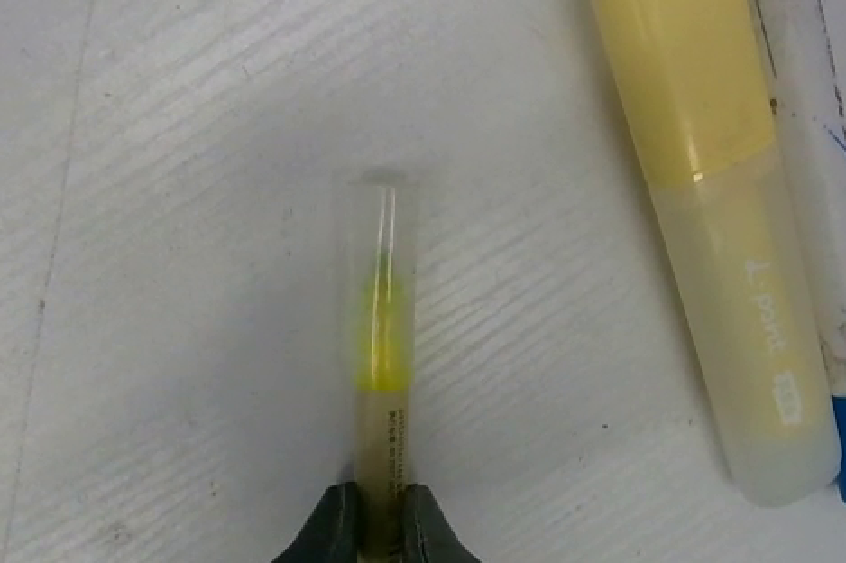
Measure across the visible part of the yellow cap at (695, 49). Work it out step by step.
Actual size ≈ 2.3 cm
Edge pixels: (614, 70), (752, 35)
Apparent size = sqrt((752 - 614)^2 + (70 - 35)^2) = 142 px
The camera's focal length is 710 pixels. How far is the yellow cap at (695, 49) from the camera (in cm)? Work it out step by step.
Depth = focal length * actual size / apparent size = 710 * 2.3 / 142 = 11.5 cm
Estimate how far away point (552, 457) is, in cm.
15.6
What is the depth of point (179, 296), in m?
0.135
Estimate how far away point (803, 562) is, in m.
0.174
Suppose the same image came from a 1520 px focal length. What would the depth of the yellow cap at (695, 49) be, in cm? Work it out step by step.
Depth = focal length * actual size / apparent size = 1520 * 2.3 / 142 = 24.6 cm
